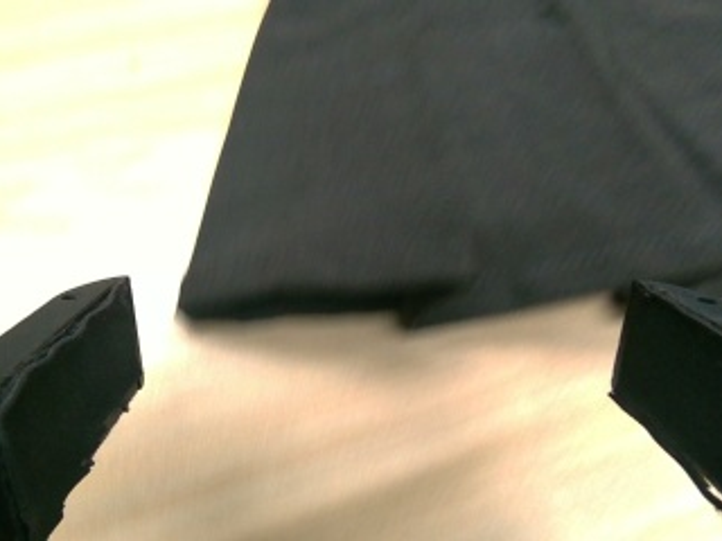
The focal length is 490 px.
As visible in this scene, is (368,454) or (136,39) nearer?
(368,454)

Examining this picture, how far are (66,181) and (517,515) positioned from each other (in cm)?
16.3

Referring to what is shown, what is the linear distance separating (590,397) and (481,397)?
3.0 centimetres

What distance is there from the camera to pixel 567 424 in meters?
0.13

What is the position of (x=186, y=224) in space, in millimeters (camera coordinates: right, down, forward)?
(-55, -15, 150)

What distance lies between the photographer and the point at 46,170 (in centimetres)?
15.3

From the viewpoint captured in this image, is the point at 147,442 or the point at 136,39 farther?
the point at 136,39

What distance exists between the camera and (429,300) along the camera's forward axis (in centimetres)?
14.8

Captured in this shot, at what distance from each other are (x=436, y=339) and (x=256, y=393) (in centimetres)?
5.3

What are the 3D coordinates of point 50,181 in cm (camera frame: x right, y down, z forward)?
(-10.1, -2.9, 15.1)

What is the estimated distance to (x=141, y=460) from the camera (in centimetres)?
11.7

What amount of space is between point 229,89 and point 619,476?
174 mm

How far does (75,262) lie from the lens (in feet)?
0.46

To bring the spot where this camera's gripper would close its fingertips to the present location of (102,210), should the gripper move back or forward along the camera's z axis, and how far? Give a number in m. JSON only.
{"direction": "forward", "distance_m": 0.036}

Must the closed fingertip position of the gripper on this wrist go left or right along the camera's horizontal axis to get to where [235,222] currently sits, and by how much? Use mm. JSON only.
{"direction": "left", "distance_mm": 43}

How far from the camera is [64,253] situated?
5.51 inches

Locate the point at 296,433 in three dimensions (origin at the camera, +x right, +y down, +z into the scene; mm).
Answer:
(-17, 42, 125)

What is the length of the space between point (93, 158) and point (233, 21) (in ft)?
0.28

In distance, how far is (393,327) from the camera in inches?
5.60

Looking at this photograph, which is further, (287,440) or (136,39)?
(136,39)

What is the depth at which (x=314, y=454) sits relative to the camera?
0.12 m

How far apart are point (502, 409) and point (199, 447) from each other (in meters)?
0.08

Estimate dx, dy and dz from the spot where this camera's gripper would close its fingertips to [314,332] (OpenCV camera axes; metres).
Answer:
(-0.017, 0.011, 0.026)

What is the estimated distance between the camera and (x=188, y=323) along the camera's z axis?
0.445 feet

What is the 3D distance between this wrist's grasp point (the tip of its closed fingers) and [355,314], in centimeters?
3.1
